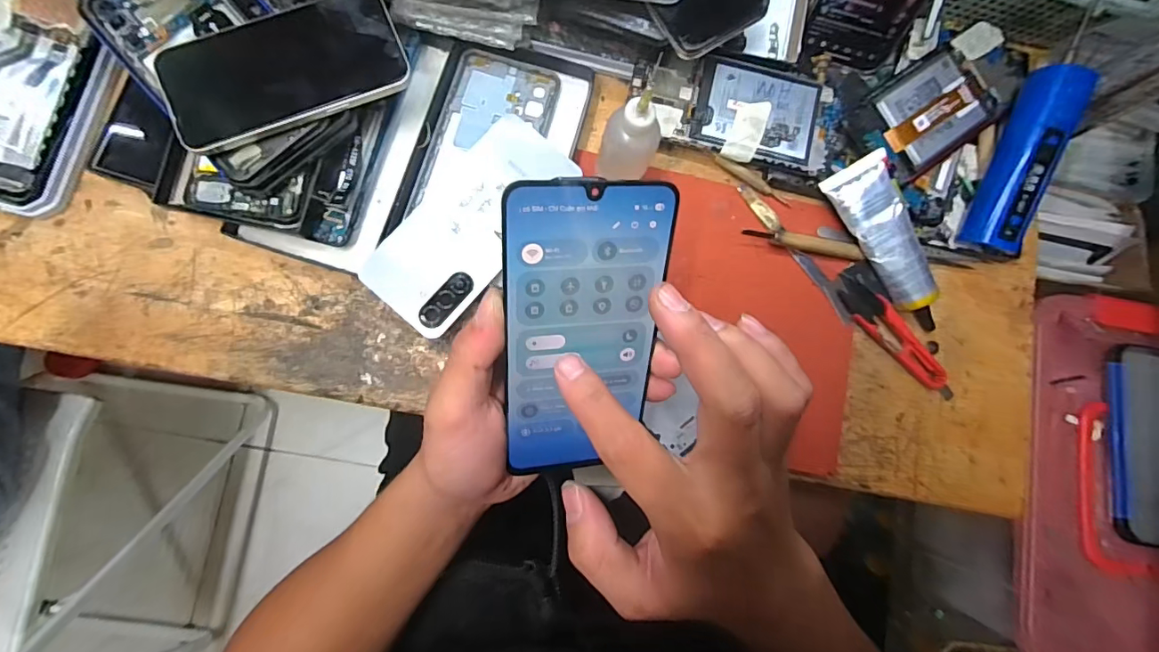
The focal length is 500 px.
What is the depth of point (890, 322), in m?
0.376
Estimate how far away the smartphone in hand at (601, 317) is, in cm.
24.0
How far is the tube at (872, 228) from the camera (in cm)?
37.7
